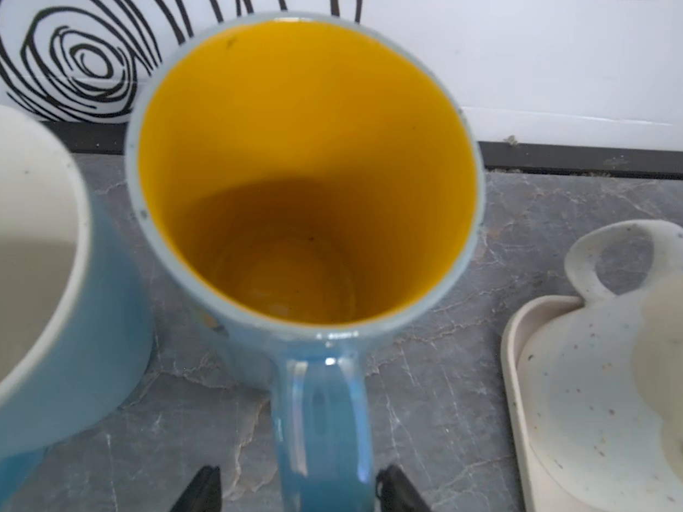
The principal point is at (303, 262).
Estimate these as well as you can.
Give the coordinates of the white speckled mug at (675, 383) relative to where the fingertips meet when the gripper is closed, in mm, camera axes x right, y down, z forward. (119, -18, 22)
